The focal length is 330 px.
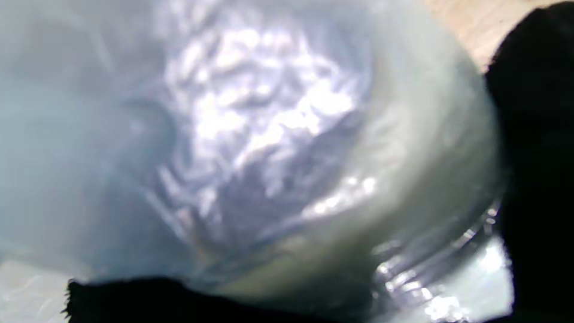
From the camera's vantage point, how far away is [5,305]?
149 millimetres

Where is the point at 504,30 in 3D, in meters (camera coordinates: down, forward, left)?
(-0.048, 0.130, -0.079)

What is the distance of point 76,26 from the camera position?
0.074 metres

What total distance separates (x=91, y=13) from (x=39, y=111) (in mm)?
30

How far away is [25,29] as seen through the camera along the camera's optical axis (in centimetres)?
7.1

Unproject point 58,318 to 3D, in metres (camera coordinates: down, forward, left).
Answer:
(0.090, 0.171, 0.131)

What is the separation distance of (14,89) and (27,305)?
14.0cm

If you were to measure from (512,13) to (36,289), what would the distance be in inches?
9.23

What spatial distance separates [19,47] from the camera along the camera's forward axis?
0.238 ft

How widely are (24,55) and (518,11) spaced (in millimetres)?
156

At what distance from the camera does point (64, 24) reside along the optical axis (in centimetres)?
7.3

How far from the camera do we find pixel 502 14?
12.3 centimetres

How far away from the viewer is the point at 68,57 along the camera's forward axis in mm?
76

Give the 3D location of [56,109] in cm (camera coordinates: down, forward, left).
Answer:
(-1.4, 8.1, 6.1)

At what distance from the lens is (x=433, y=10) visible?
0.099m

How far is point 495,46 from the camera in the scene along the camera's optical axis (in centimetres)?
13.4
